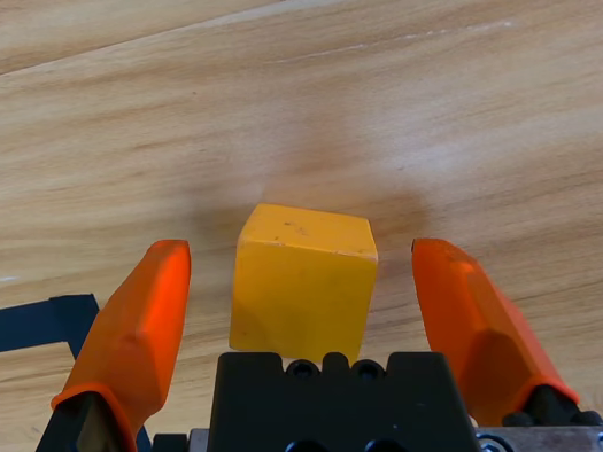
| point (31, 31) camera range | 14.8 cm |
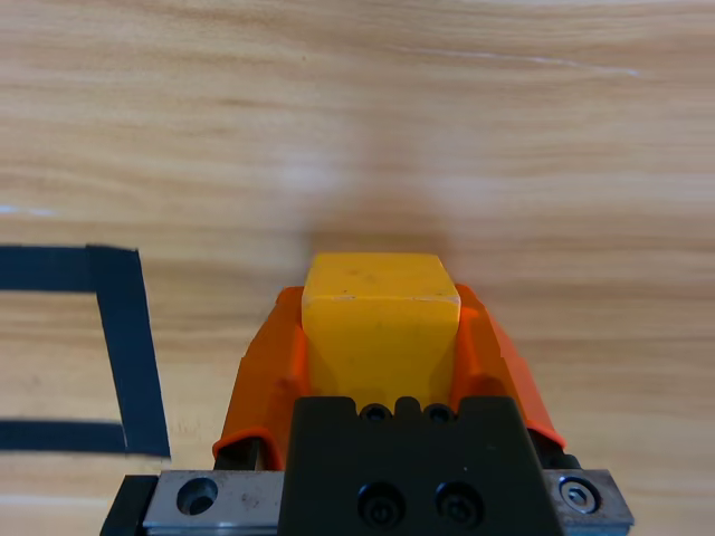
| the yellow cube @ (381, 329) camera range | 11.9 cm |
